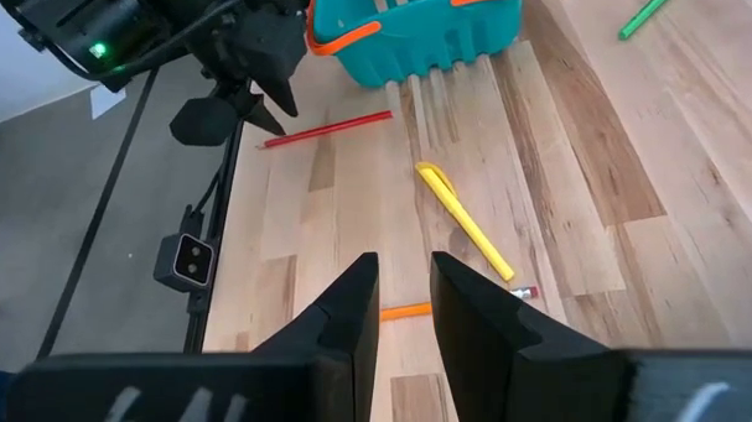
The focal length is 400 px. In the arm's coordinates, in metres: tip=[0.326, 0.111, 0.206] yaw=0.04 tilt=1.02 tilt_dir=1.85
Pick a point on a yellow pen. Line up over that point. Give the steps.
Yellow pen: at (435, 180)
Spot straight below the gripper: (501, 396)
Gap right in the picture ≈ -0.025 m
Gap up in the picture ≈ 0.178 m
Picture right, in the arm's axes = (cos(yaw), sin(yaw)) = (cos(0.04), sin(0.04)) = (0.999, 0.040)
Picture up, in the arm's axes = (-sin(yaw), cos(yaw)) = (-0.040, 0.999)
Move = gap right × picture right + gap up × picture up = -0.025 × (0.999, 0.040) + 0.178 × (-0.040, 0.999) = (-0.032, 0.177) m
Goal = tip + move = (0.326, 0.111) + (-0.032, 0.177) = (0.294, 0.288) m
Length of the move = √((-0.032)² + 0.177²) = 0.180 m
Lined up to begin with (within 0.02 m)? 0.180 ≥ 0.02, so no
